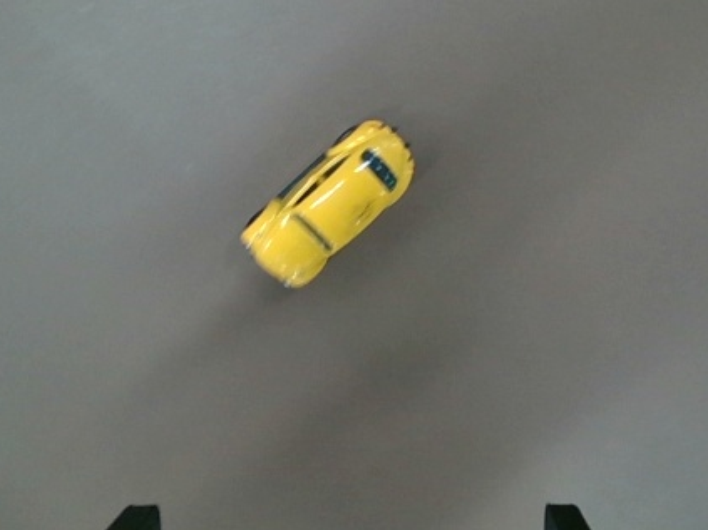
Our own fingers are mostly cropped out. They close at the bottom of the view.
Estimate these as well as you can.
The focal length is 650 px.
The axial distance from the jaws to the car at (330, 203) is 0.188 meters.
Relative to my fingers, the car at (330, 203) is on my left.
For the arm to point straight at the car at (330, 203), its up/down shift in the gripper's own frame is 0.082 meters up.
